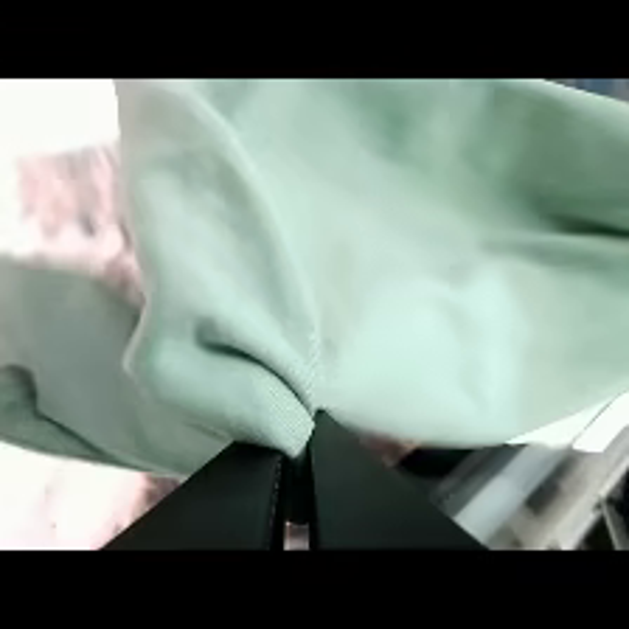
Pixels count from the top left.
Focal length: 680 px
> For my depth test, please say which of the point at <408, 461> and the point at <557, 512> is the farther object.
That would be the point at <557, 512>.
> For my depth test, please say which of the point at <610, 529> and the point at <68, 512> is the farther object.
That would be the point at <610, 529>.
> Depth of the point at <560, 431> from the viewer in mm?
Close to 704 mm.
